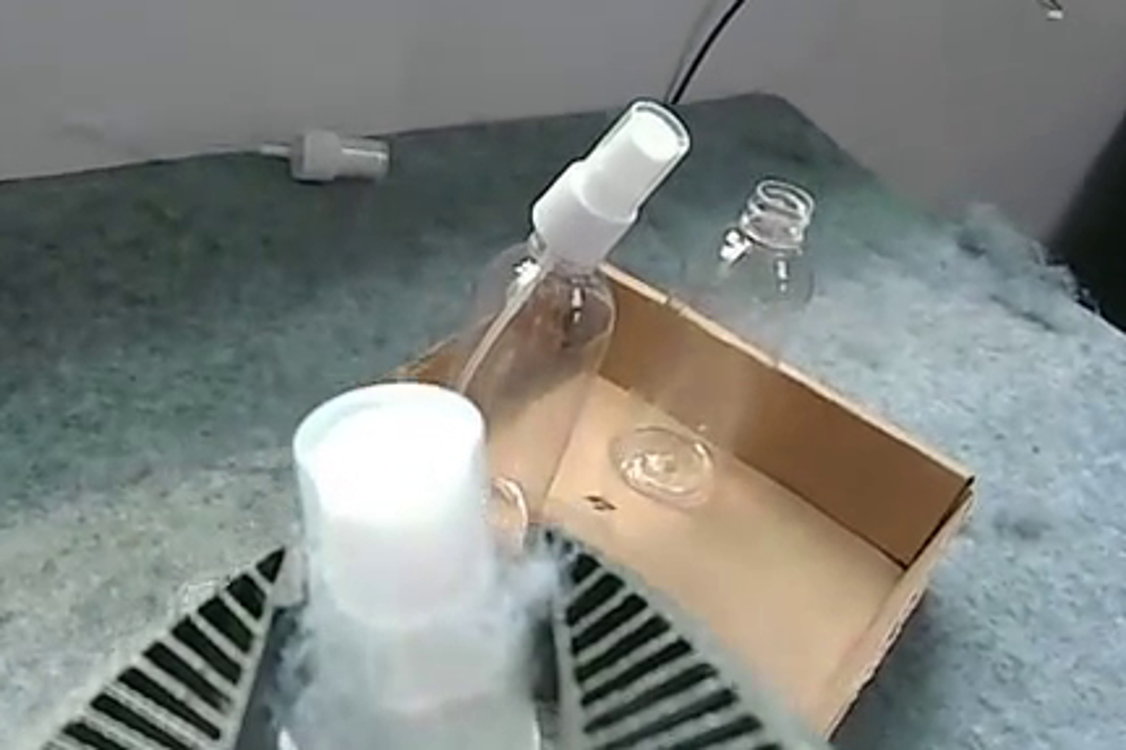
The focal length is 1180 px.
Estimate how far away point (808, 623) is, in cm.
37.5
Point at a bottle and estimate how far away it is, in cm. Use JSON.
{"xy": [534, 346], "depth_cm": 32.0}
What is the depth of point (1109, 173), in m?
1.13
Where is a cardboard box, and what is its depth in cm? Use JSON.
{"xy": [824, 529], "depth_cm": 41.0}
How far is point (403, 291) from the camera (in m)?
0.47
